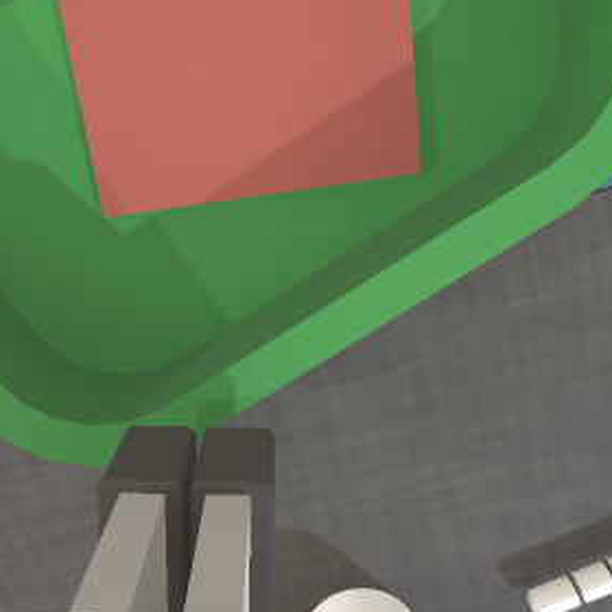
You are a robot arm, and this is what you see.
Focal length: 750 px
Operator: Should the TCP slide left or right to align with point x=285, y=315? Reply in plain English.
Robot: The lateral correction needed for point x=285, y=315 is to the right.
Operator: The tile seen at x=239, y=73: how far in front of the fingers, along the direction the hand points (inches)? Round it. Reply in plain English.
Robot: Looking down the gripper's axis, the fingertips are behind the tile seen at x=239, y=73 by 1 in.
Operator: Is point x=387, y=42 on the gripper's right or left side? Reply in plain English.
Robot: To line up with point x=387, y=42, the gripper must shift right.
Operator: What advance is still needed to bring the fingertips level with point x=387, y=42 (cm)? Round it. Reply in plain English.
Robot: The remaining forward travel before the fingers are even with point x=387, y=42 is 3 cm.
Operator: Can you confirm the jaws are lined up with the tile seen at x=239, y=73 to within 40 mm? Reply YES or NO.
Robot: NO
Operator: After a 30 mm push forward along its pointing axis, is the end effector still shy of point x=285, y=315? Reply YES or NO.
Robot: NO
